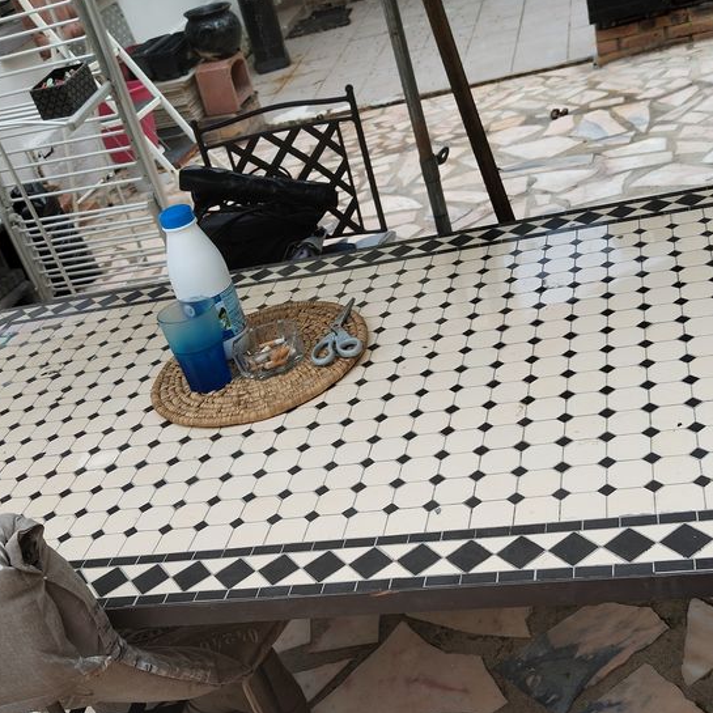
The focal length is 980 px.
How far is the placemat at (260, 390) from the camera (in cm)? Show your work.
Edges: (161, 417), (363, 315)
Actual size ≈ 34.5 cm
Size in the image = sqrt((363 - 161)^2 + (417 - 315)^2) = 226 px
Depth = focal length * actual size / size in the image = 980 * 34.5 / 226 = 149.6 cm
